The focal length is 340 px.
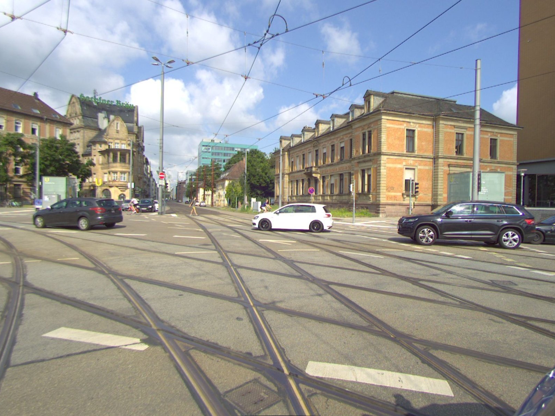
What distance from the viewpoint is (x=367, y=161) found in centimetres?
3791

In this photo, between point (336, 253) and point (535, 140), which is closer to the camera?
point (336, 253)

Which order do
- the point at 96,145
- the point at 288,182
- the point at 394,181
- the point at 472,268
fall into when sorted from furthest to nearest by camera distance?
the point at 96,145 > the point at 288,182 > the point at 394,181 > the point at 472,268

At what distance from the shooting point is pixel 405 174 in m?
36.6

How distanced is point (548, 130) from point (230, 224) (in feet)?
158

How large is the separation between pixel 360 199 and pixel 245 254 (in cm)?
3166

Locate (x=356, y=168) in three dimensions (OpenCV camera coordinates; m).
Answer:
(9.29, -4.48, 40.12)

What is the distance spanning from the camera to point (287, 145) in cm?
6365

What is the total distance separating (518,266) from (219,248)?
7832 mm

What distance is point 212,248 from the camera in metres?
10.5

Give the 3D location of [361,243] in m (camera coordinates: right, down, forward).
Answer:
(3.04, 1.23, 12.46)

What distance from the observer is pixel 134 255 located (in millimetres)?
8815

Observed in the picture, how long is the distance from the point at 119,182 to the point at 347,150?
179ft

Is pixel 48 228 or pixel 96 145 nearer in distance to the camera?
pixel 48 228

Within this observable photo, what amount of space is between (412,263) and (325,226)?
839 cm

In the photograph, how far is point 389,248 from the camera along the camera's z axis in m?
11.0

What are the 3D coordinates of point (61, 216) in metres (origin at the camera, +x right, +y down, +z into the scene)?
(-9.93, 0.37, 15.90)

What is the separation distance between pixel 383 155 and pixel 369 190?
4.26 meters

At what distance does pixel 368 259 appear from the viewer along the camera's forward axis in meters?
8.83

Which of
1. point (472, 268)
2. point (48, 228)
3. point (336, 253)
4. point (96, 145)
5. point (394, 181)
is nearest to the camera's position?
point (472, 268)

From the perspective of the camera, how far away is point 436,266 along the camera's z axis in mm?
8258

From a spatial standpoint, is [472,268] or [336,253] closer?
[472,268]

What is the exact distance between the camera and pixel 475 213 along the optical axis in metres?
12.3
